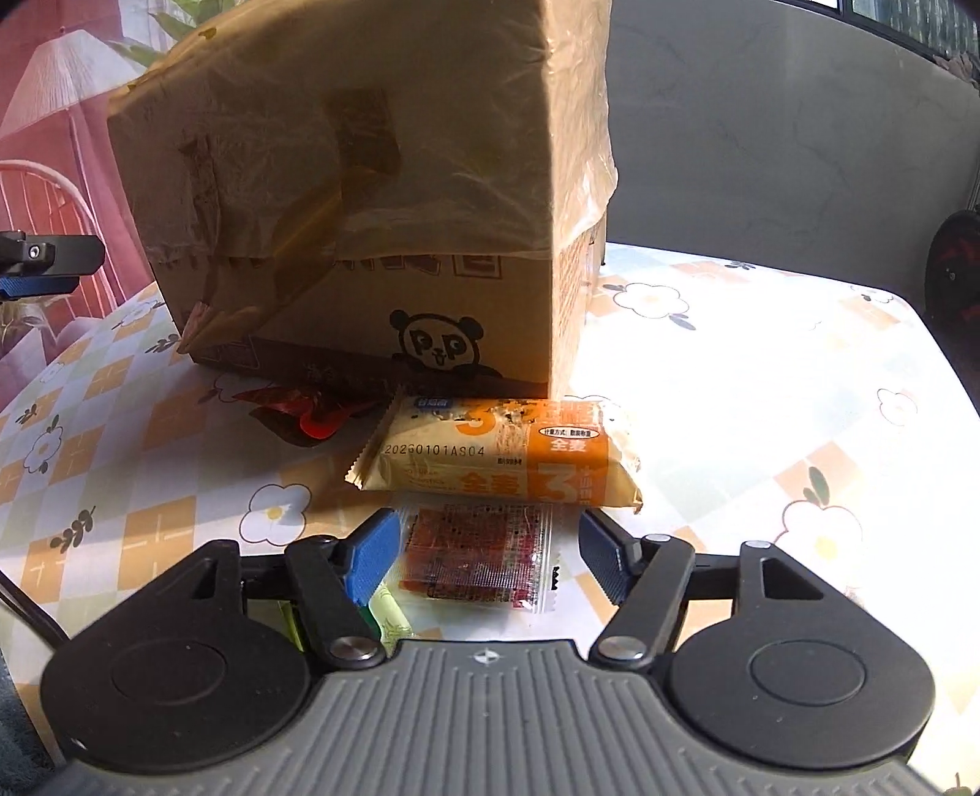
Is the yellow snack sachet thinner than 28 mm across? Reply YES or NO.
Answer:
NO
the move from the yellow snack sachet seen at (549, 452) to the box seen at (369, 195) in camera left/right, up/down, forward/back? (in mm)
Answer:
72 mm to the left / 102 mm up / 17 mm back
